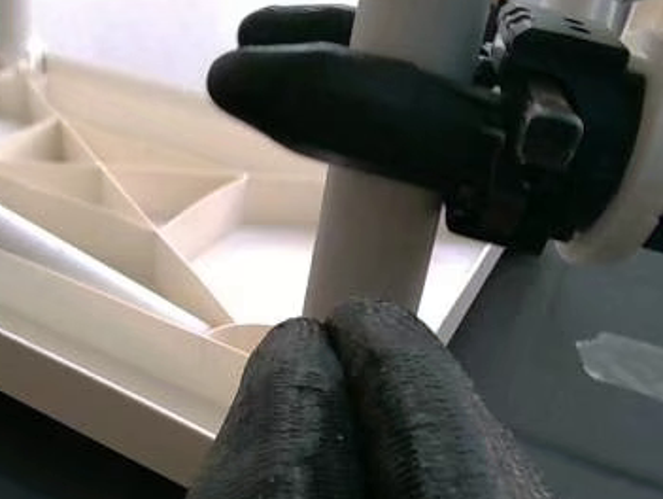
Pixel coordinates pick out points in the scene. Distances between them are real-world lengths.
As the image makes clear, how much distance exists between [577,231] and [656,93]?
0.127 ft

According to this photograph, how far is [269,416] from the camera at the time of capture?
0.069 metres

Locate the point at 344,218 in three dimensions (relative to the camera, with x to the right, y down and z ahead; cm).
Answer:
(0.3, -0.8, 20.0)

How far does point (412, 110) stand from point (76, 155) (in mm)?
378

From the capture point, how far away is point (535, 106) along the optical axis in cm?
17.3

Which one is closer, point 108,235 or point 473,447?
point 473,447

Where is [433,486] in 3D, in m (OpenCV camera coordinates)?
(0.008, 0.019, 0.062)

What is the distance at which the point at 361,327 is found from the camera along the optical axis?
0.276 feet

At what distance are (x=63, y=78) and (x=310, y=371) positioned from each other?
1.799 feet

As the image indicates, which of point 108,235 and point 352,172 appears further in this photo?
point 108,235

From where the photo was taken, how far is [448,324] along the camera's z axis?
0.422 meters

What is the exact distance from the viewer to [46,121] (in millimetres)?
523

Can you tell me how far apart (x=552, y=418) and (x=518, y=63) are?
0.269 m

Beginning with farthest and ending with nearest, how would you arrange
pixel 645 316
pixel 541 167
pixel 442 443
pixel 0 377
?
1. pixel 645 316
2. pixel 0 377
3. pixel 541 167
4. pixel 442 443

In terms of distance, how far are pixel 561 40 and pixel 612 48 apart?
0.040 feet

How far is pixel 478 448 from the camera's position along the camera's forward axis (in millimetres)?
64

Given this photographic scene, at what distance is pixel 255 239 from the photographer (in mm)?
466

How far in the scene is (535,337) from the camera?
1.556ft

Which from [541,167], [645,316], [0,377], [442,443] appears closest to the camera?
[442,443]

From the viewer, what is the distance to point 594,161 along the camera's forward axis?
0.189 metres

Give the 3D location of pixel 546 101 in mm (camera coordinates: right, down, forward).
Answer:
(48, -33, 175)

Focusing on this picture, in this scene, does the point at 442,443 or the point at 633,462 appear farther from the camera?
the point at 633,462
